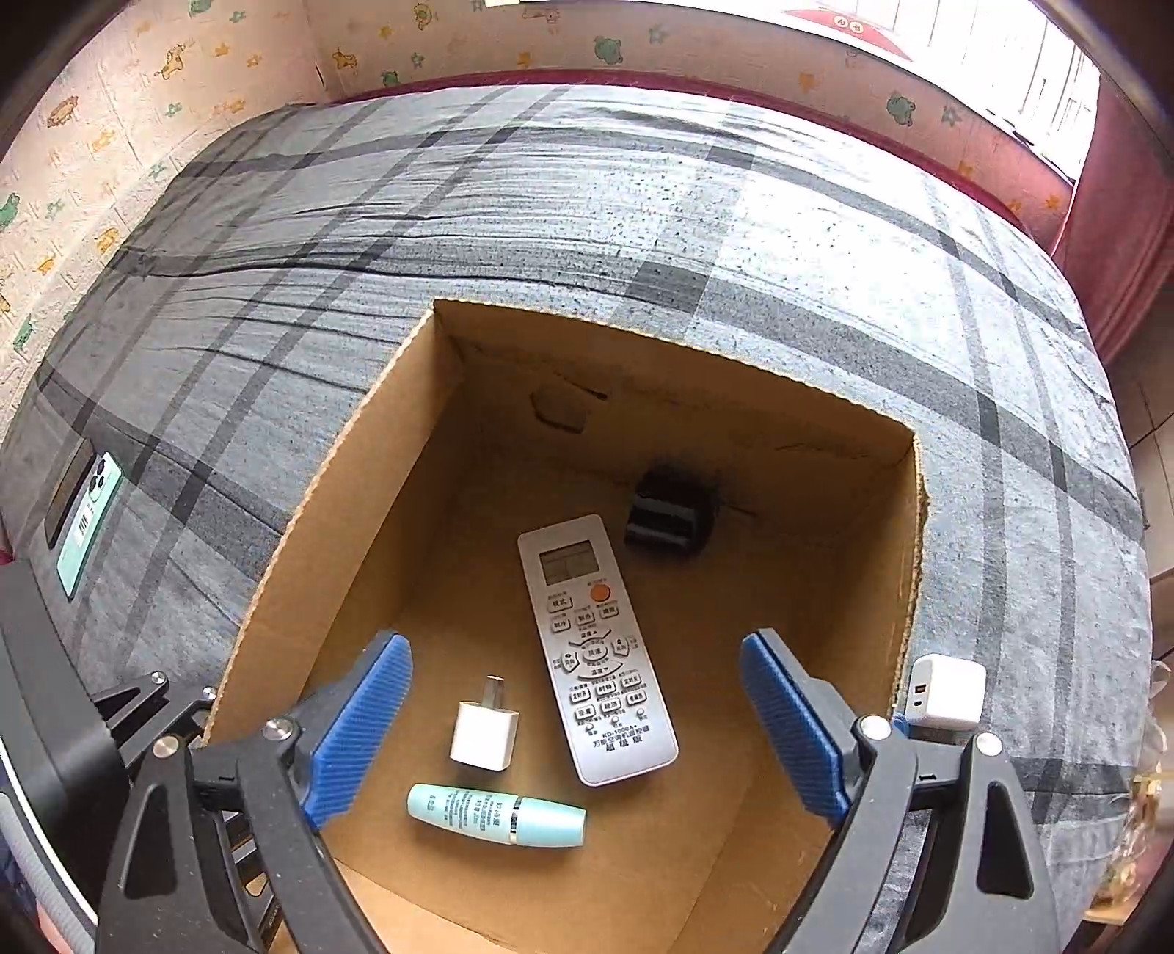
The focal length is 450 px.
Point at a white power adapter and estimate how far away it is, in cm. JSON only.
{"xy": [946, 691], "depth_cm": 18.1}
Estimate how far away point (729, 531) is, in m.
0.244
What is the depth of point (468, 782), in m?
0.202
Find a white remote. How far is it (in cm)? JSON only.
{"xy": [593, 646], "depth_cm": 20.7}
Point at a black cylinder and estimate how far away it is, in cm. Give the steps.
Location: (671, 515)
Endpoints: (632, 500), (714, 521)
Span in pixels = √((714 − 632)² + (521 − 500)²) = 85 px
Actual span ≈ 4.4 cm
Depth = focal length × actual span ÷ span in pixels = 450 × 4.4 ÷ 85 = 23.3 cm
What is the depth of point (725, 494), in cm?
23.4
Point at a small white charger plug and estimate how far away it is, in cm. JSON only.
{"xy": [484, 726], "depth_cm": 19.0}
